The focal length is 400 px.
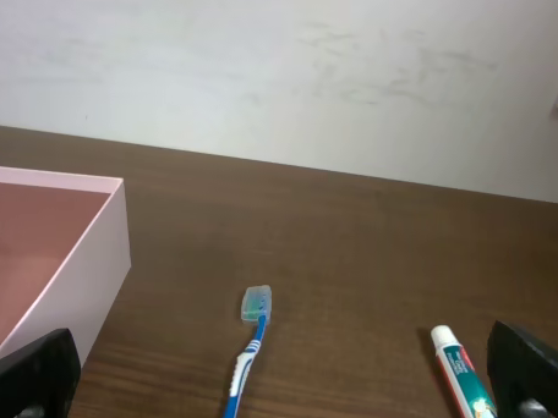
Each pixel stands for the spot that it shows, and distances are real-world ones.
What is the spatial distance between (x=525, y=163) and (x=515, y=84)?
0.122 m

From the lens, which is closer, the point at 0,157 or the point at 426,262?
the point at 426,262

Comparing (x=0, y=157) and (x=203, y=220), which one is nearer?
(x=203, y=220)

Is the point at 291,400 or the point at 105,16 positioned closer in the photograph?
the point at 291,400

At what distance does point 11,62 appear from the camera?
1.945ft

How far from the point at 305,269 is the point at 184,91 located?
0.349 meters

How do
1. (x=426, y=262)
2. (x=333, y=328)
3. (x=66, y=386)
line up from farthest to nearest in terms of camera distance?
(x=426, y=262), (x=333, y=328), (x=66, y=386)

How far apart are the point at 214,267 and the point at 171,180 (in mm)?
196

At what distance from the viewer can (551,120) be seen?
1.855ft

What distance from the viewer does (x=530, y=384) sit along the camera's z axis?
0.074 m

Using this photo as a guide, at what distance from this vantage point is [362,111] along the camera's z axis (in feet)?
1.921

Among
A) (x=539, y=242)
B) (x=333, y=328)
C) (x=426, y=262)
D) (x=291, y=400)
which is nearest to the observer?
(x=291, y=400)

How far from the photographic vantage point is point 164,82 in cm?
58.9

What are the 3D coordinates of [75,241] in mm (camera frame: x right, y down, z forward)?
(-190, 30, 363)

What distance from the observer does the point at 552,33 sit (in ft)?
1.679

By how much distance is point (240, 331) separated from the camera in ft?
1.062

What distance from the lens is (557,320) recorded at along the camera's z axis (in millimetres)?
382

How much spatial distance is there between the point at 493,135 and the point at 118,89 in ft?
1.856

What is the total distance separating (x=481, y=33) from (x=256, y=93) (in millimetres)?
311

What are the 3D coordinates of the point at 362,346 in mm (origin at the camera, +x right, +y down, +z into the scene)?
(68, 112, 327)

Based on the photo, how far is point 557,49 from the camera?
20.47 inches

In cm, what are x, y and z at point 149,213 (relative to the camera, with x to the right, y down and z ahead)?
(-15.2, 0.5, 46.2)

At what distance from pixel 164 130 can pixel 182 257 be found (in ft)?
0.976
